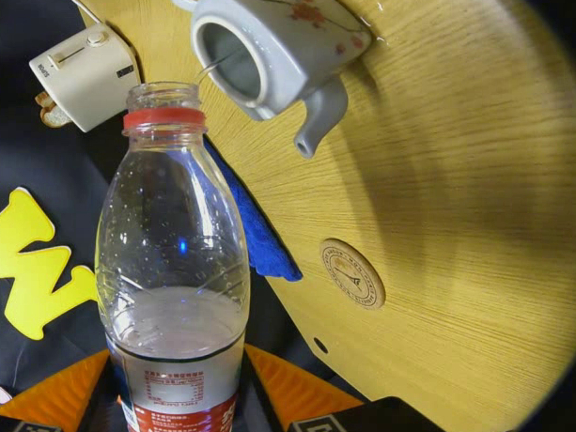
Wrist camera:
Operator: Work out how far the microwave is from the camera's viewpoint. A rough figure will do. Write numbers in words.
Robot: No microwave in this image
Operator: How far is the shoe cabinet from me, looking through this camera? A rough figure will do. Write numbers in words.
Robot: Not in the image
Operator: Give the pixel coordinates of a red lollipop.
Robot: Not found
Operator: Camera-to-surface at column 163, row 2 range? A rough figure will do. Write numbers in words.
Robot: Twenty-three centimetres
Operator: Find the open teapot and give the pixel.
Robot: column 271, row 52
Operator: Give the pixel coordinates of a coaster.
Robot: column 351, row 273
